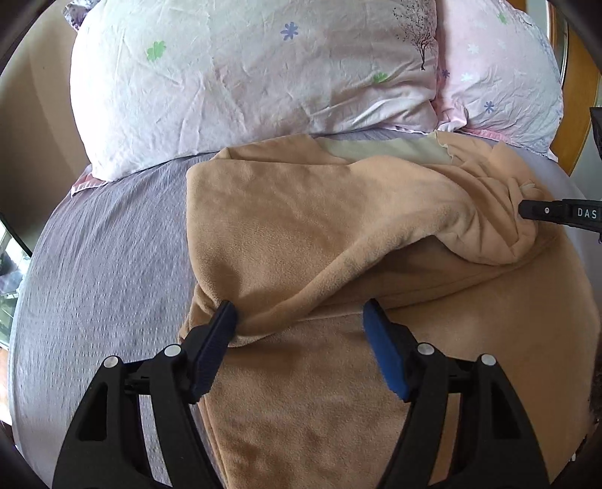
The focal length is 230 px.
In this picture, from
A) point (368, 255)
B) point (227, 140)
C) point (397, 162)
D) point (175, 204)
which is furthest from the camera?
point (227, 140)

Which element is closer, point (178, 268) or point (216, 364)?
point (216, 364)

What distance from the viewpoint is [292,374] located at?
10.2 cm

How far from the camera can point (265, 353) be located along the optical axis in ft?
0.36

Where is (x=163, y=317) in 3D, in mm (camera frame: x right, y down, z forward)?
(-88, 46, 126)

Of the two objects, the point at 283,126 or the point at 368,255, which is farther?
the point at 283,126

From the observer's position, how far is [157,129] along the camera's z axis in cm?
19.2

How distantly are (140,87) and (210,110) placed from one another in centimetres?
8.8

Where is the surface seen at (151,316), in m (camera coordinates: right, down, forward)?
(-0.098, 0.047, 0.126)

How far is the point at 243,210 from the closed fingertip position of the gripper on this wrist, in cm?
7.2

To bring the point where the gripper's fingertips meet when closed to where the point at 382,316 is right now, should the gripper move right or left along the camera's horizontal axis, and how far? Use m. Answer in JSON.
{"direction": "right", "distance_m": 0.037}

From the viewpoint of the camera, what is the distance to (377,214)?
0.490ft

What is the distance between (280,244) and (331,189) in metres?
0.07

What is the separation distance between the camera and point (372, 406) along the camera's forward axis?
0.09 meters

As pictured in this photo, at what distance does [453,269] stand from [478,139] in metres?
0.27

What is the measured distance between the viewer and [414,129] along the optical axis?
268 millimetres

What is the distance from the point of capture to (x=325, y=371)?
103 mm

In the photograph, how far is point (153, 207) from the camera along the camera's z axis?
0.19m

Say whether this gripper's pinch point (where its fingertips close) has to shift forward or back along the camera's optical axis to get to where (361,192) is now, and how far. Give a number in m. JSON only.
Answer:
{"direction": "forward", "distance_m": 0.039}

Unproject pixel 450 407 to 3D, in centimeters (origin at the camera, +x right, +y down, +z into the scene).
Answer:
(8.1, 8.7, 8.2)

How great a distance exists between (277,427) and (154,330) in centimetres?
9.5

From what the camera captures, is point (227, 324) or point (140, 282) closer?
point (227, 324)

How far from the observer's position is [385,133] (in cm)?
26.8

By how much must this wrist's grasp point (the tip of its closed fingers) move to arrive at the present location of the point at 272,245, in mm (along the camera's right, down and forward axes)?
(-15, -35, 4)

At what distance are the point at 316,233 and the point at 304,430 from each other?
0.11 m

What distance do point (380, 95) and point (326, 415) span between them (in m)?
0.30

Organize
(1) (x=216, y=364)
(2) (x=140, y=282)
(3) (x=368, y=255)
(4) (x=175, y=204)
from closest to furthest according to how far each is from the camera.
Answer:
(1) (x=216, y=364) → (3) (x=368, y=255) → (2) (x=140, y=282) → (4) (x=175, y=204)
